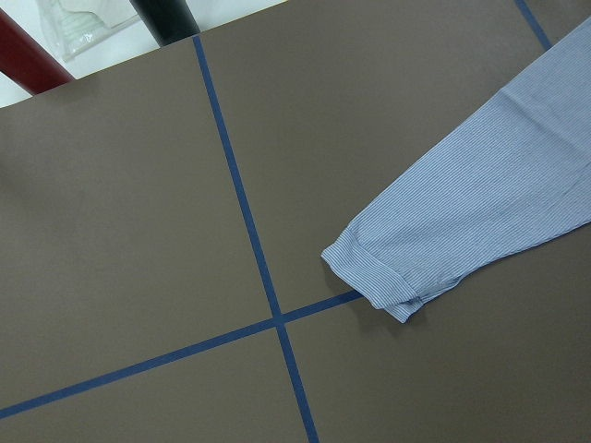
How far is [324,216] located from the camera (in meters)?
0.488

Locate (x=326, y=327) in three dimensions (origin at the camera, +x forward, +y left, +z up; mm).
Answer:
(455, -32, -109)

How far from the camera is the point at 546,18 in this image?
517 millimetres

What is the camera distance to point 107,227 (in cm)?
51.9

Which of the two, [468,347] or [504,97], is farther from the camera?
[504,97]

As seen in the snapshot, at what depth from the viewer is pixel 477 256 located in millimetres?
450

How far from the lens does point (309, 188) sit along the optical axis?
0.499 meters

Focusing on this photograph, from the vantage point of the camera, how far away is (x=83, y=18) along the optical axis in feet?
2.412

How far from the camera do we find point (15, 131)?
1.891 feet

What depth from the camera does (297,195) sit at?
49.9cm

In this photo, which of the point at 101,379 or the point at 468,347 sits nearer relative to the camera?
the point at 468,347

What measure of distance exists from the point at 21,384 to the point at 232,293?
0.850 ft

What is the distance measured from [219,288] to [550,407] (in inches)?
13.88

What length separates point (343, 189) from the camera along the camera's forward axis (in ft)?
1.619

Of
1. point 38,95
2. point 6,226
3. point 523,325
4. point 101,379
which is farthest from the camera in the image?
point 38,95

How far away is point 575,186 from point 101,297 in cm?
54.1

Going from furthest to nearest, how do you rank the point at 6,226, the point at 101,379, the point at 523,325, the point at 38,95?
1. the point at 38,95
2. the point at 6,226
3. the point at 101,379
4. the point at 523,325

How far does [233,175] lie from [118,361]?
24.5 cm

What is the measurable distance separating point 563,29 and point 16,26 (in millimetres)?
675

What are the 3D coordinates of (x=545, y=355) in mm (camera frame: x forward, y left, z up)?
(420, -245, -129)

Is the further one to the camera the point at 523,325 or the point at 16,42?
the point at 16,42

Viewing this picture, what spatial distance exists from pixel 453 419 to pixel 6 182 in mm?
600

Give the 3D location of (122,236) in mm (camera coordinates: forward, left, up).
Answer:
(513, 207, -15)
